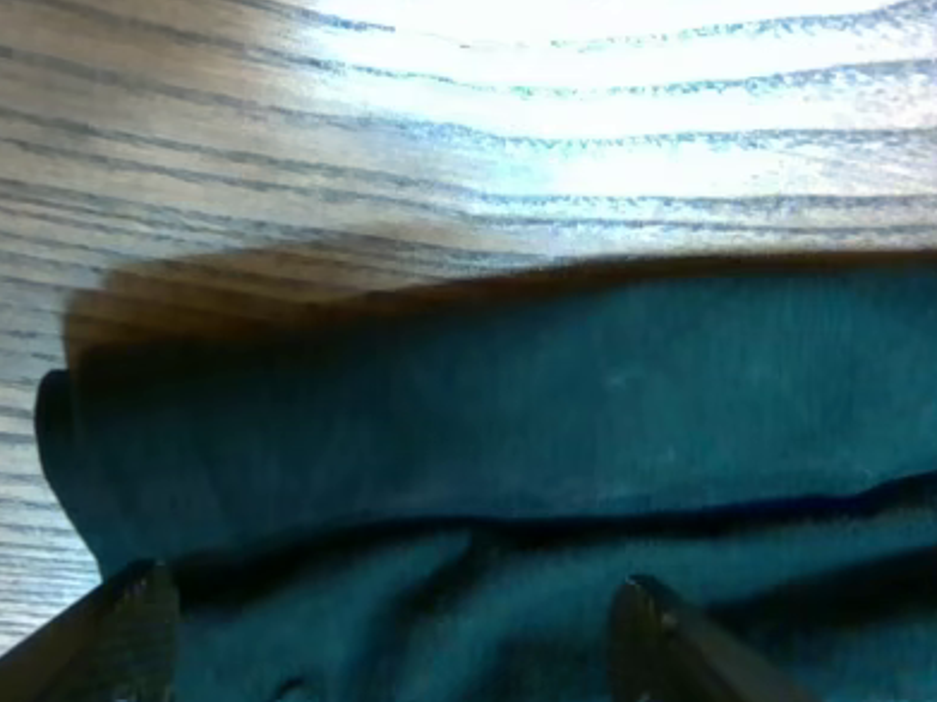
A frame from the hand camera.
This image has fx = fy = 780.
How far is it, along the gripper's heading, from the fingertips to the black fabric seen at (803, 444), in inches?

1.8 inches.

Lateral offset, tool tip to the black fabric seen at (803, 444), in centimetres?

Right by 7.4 centimetres.

